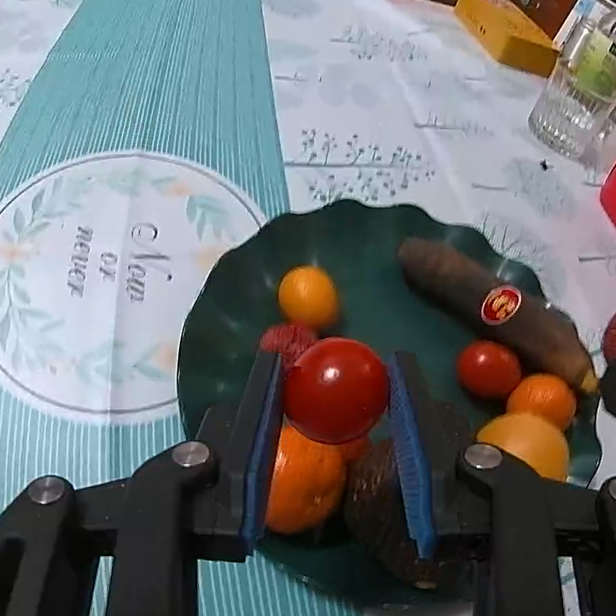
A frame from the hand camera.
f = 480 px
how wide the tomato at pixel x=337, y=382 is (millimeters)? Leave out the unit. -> 25
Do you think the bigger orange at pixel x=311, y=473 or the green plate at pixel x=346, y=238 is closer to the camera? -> bigger orange
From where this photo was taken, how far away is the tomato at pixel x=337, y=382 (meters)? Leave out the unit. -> 0.112
